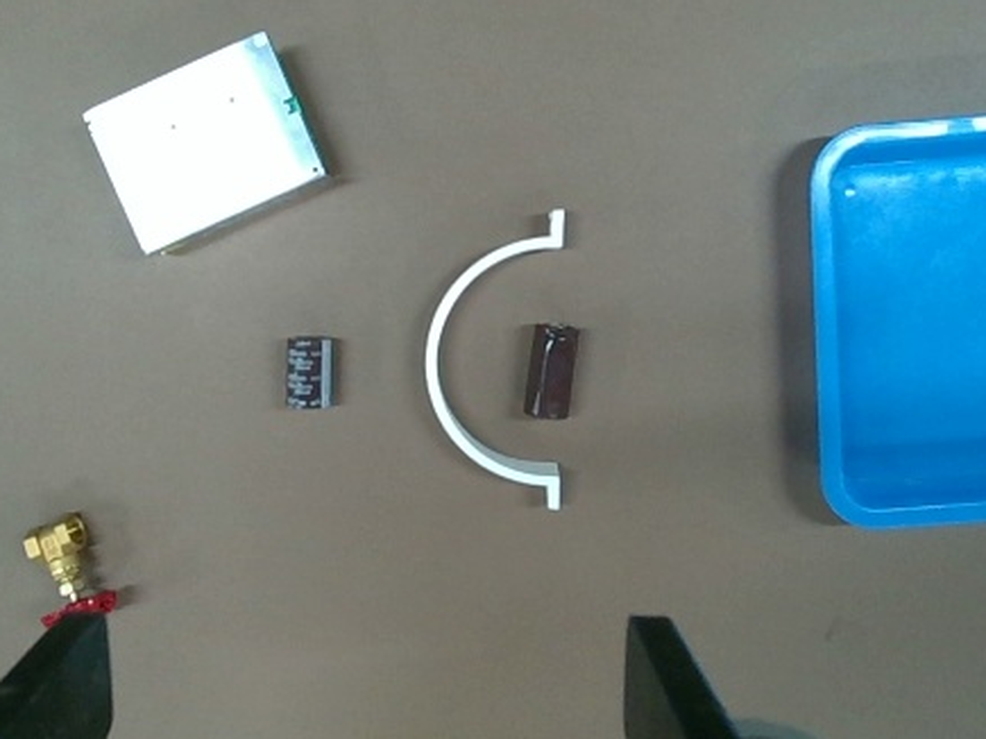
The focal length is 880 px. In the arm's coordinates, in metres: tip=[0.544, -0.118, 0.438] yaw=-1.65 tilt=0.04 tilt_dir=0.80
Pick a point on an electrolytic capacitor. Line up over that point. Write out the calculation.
Electrolytic capacitor: at (545, 368)
Going straight down, the gripper lands at: (427, 385)
Offset right in the image ≈ 0.077 m
Offset up in the image ≈ 0.010 m
Image right, in the arm's axes = (cos(yaw), sin(yaw)) = (cos(-1.65), sin(-1.65)) = (-0.079, -0.997)
Image up, in the arm's axes = (-sin(yaw), cos(yaw)) = (0.997, -0.079)
Move = offset right × image right + offset up × image up = 0.077 × (-0.079, -0.997) + 0.010 × (0.997, -0.079) = (0.004, -0.078) m
Target = tip + move = (0.544, -0.118) + (0.004, -0.078) = (0.548, -0.196) m
Length of the move = √(0.004² + (-0.078)²) = 0.078 m
Lined up to begin with (within 0.02 m)? 0.078 ≥ 0.02, so no
